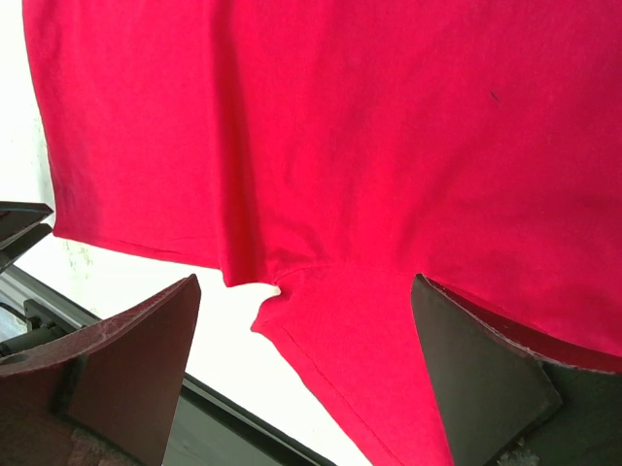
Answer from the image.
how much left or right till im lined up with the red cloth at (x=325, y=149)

right: 1.3 centimetres

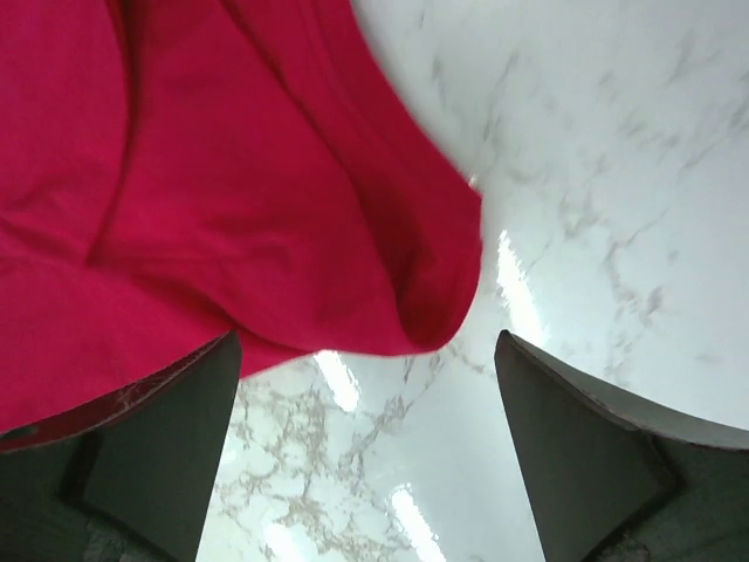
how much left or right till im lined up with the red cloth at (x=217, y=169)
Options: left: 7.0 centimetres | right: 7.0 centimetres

left: 7.0 centimetres

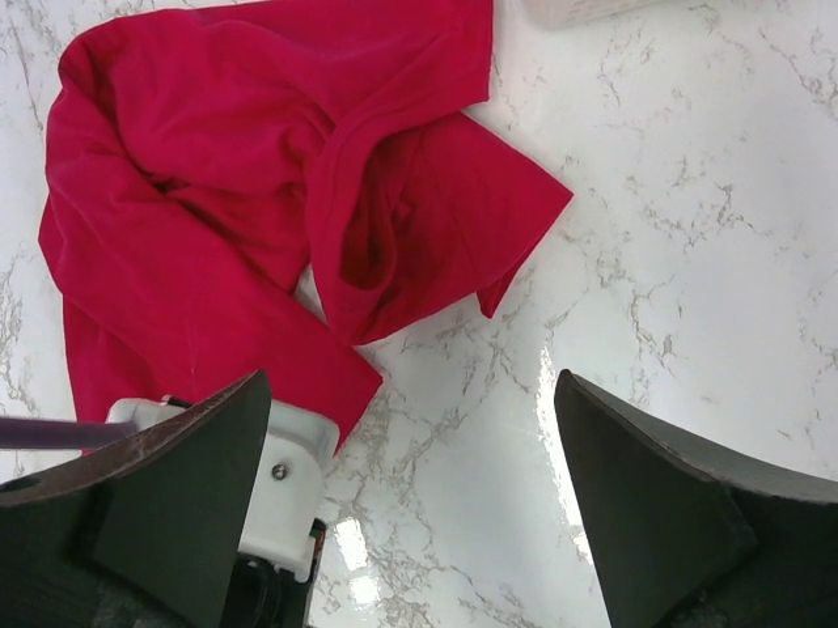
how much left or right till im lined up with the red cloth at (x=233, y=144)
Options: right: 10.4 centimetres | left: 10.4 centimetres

left: 10.4 centimetres

